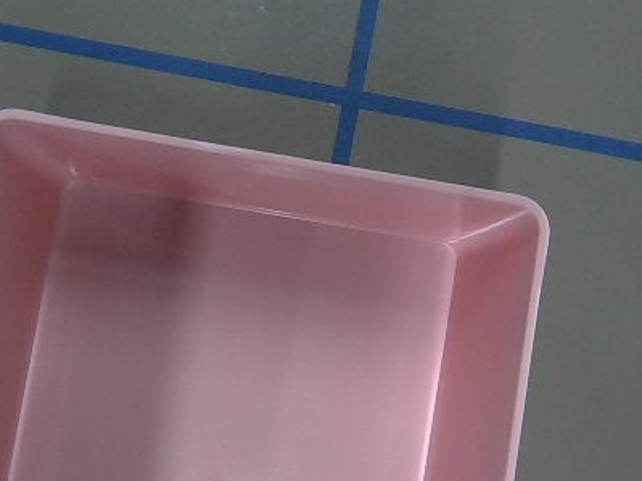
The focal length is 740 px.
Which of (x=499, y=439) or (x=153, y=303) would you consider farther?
(x=153, y=303)

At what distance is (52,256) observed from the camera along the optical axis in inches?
15.66

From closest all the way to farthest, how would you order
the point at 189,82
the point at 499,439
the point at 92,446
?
1. the point at 499,439
2. the point at 92,446
3. the point at 189,82

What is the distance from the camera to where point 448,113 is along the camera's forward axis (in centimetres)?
42.8

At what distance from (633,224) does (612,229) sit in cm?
1.2

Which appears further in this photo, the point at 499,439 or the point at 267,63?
the point at 267,63

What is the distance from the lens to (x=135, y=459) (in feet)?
1.284

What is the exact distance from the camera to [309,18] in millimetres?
427

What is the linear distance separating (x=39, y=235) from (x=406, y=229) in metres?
0.194

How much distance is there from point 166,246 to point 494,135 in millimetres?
194

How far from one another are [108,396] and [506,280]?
0.706 feet

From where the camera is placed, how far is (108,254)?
1.315ft

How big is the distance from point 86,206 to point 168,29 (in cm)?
11.0

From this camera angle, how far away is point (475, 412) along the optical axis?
35.4 centimetres

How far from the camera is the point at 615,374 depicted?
0.421 meters

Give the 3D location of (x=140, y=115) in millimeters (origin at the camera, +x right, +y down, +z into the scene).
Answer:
(-101, -70, 413)

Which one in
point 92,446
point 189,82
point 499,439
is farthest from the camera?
point 189,82

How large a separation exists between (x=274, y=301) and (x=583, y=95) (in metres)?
0.210

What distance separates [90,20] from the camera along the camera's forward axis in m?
0.416

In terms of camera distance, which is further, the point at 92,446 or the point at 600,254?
the point at 600,254

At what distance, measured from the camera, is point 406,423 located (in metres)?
0.406

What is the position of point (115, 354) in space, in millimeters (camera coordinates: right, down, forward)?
(-112, 62, 396)

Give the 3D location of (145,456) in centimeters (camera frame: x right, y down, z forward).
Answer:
(-9.4, 11.6, 39.2)
